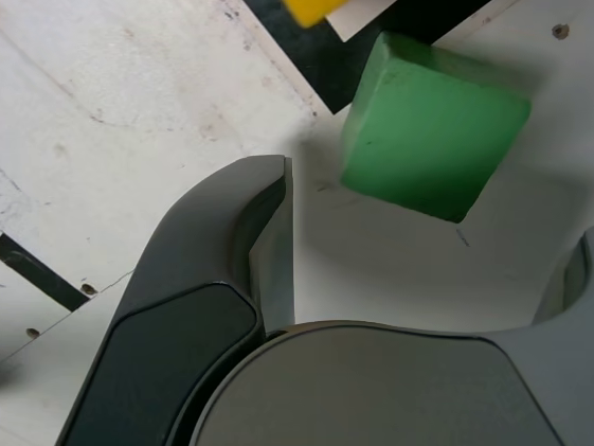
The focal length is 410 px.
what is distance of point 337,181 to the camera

16.4 cm from the camera.

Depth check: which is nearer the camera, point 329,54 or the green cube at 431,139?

Closer: the green cube at 431,139

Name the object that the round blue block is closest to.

The block isn't round or blue; it's a green cube

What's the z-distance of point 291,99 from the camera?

About 14.7 cm.

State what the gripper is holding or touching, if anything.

The gripper doesn't appear to be holding anything.

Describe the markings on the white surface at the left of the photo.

Scuffs, scratches and small dark specks

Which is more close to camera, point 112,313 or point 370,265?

Point 370,265, by the look of it.

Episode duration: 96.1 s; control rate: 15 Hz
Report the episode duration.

96.1 s

